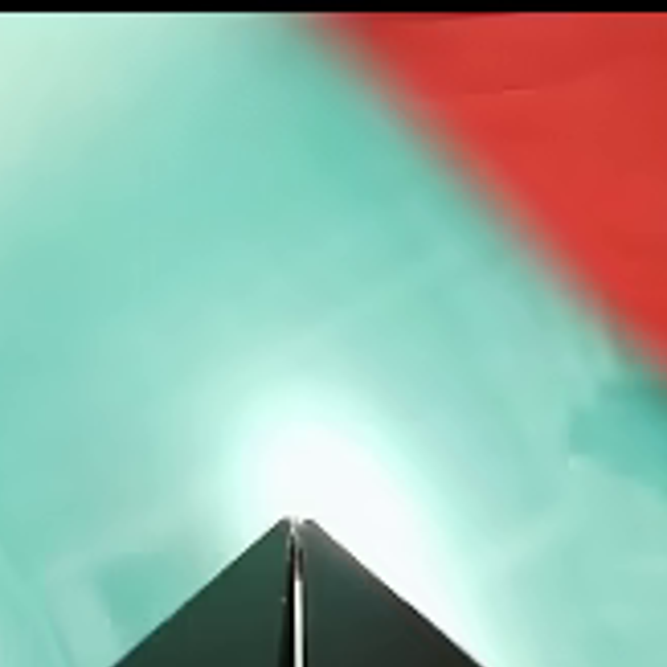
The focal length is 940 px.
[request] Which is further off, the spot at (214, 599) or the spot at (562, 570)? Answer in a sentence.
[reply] Between the spot at (214, 599) and the spot at (562, 570), the greater distance from the camera belongs to the spot at (562, 570).
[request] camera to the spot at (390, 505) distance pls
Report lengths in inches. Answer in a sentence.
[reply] The spot at (390, 505) appears at a camera distance of 15.0 inches.
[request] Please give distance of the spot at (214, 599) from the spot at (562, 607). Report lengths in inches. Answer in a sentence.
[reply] Measured point to point, the spot at (214, 599) and the spot at (562, 607) are 10.3 inches apart.
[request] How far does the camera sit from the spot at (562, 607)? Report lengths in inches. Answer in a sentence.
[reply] The photo places the spot at (562, 607) at a depth of 14.1 inches.
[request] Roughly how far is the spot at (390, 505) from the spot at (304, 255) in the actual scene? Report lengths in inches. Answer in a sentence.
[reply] The Euclidean distance from the spot at (390, 505) to the spot at (304, 255) measures 4.3 inches.
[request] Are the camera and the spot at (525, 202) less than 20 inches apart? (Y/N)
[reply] Y
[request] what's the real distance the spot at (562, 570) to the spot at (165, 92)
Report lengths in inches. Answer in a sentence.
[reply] The distance separating the spot at (562, 570) and the spot at (165, 92) is roughly 10.3 inches.
